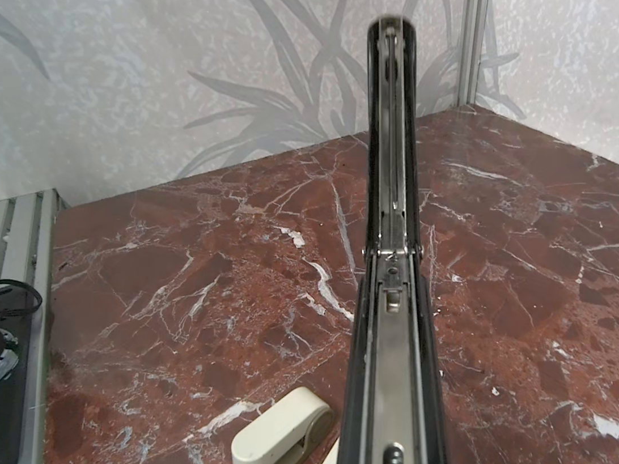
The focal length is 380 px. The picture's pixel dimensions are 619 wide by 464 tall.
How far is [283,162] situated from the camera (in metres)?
0.617

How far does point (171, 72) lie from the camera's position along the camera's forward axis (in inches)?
24.10

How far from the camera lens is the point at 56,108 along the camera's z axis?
58.7cm

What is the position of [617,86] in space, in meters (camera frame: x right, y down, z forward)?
(0.458, -0.206, 0.515)

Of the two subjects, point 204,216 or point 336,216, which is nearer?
point 336,216

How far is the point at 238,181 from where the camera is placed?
578mm

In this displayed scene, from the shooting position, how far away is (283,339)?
1.095 ft

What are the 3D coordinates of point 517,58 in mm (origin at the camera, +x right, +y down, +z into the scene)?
(380, -296, 668)

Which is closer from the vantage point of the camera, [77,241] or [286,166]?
[77,241]

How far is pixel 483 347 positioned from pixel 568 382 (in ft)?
0.223

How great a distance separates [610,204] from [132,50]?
64.8 cm

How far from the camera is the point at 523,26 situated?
64.1cm

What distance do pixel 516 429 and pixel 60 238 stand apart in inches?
20.45

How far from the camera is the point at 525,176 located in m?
0.498

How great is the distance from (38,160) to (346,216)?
16.53 inches

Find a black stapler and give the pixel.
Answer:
(391,226)

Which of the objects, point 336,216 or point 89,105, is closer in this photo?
point 336,216

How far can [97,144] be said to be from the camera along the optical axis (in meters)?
0.618
